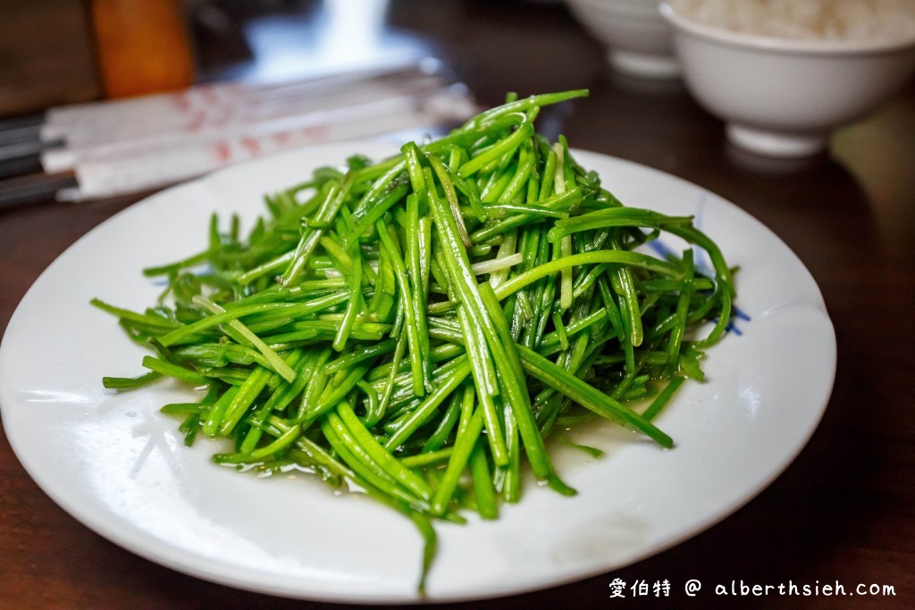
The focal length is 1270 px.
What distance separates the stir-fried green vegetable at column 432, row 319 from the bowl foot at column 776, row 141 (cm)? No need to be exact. About 27 centimeters.
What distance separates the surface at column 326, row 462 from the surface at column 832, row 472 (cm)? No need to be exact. About 16 centimeters.
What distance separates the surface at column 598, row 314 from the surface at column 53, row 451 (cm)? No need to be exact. About 17 centimeters.
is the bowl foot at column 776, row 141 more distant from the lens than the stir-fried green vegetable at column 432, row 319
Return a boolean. True
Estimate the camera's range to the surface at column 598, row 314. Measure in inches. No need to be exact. About 16 inches.
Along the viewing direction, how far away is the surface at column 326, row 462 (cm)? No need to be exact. About 38 centimeters.
